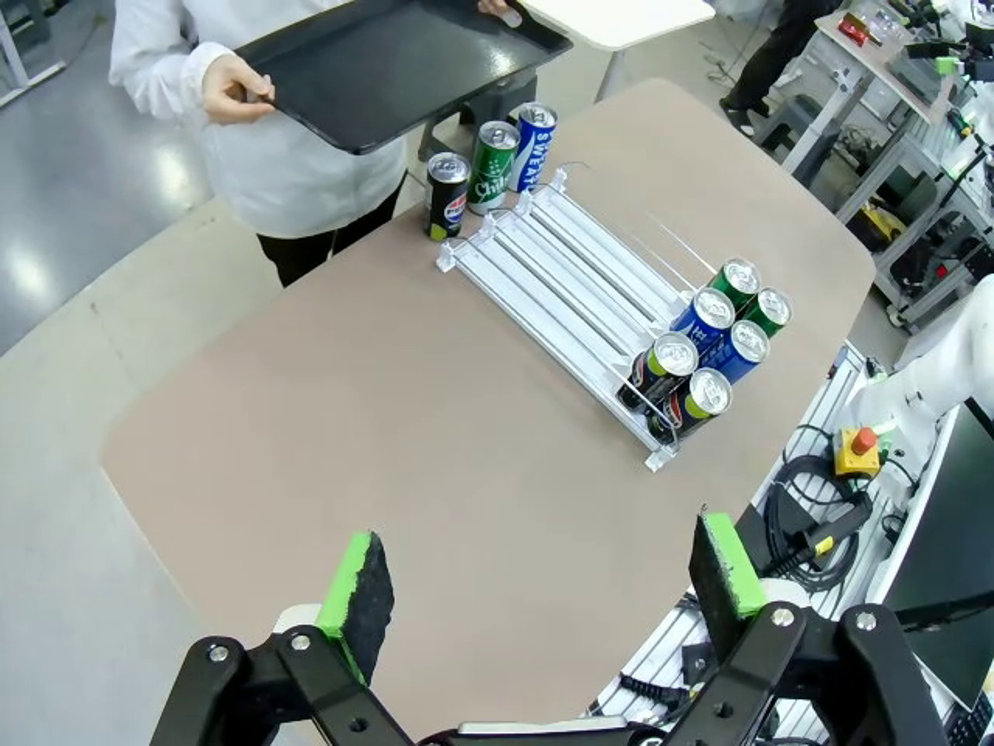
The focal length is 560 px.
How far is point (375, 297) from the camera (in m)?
0.677
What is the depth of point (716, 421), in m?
0.703
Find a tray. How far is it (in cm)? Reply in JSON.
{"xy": [367, 69], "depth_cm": 54.6}
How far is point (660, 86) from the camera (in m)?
0.982
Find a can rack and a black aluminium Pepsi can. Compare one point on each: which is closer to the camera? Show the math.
Can rack: at (592, 302), depth: about 73.1 cm
Black aluminium Pepsi can: at (446, 190), depth: about 63.8 cm
Compare the depths: 63.8 < 73.1
Closer: black aluminium Pepsi can
